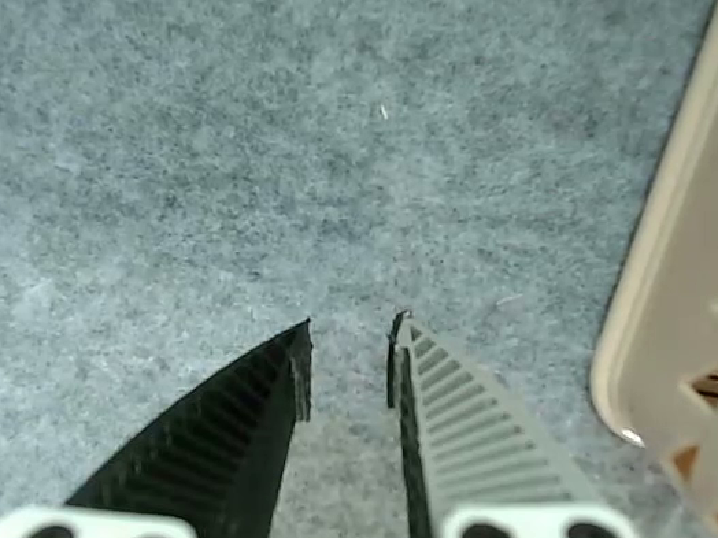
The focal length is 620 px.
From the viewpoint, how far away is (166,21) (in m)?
0.116

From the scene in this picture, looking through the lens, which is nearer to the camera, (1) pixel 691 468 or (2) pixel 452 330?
(1) pixel 691 468

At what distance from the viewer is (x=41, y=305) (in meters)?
0.133

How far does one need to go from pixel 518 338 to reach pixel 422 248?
0.030m

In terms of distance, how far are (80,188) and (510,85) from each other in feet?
0.293

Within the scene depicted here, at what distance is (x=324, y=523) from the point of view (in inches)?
5.93

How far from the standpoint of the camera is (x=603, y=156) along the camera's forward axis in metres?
0.126

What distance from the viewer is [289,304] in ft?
0.439

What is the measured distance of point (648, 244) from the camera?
5.03 inches

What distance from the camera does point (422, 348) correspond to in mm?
122

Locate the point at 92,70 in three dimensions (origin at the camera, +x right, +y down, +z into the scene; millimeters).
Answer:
(-52, -39, 119)

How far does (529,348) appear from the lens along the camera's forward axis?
0.138 m

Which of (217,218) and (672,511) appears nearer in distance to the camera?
(217,218)

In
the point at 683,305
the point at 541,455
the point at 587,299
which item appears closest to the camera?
the point at 541,455

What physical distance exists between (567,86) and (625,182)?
2.3 cm

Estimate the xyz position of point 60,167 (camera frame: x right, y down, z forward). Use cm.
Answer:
(-6.1, -2.1, 12.4)

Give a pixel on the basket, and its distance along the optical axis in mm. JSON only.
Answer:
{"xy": [689, 293], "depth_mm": 114}

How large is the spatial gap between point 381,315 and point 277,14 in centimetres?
6.5
